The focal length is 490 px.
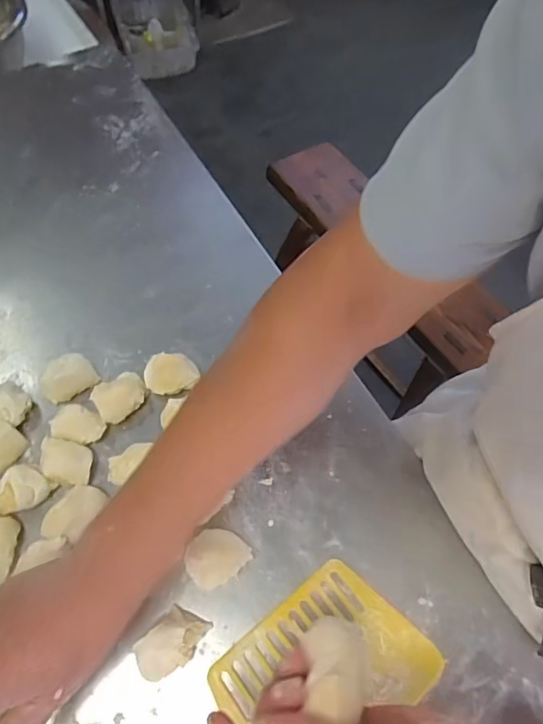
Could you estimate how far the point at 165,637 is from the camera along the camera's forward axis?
0.377 meters

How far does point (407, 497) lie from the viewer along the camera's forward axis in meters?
0.477

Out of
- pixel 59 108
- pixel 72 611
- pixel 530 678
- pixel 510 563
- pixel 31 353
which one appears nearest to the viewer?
pixel 72 611

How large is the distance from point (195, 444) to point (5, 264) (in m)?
0.370

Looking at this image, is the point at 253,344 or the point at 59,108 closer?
the point at 253,344

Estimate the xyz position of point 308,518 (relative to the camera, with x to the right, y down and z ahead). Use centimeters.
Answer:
(3.3, 14.3, 45.7)

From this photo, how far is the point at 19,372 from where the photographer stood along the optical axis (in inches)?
19.31

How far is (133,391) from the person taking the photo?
1.562 feet

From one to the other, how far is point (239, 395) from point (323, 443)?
18.0cm

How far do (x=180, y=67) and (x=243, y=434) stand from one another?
2.091m

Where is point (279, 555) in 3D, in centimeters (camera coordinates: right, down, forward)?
(0.5, 17.0, 43.5)

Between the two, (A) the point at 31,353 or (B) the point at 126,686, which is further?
(A) the point at 31,353

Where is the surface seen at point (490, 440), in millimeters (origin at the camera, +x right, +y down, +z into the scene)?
(147, 53, 342)

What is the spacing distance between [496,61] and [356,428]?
348 millimetres

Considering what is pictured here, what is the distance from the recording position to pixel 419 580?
0.441 metres

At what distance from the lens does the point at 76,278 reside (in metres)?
0.551

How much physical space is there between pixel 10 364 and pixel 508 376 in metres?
0.455

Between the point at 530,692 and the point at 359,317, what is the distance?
0.337 meters

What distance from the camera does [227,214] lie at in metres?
0.608

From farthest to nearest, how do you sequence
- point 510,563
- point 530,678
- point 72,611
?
point 530,678, point 510,563, point 72,611

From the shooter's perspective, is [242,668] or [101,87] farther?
[101,87]

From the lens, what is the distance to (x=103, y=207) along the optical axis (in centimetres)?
59.5

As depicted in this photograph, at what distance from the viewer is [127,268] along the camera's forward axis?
22.21 inches
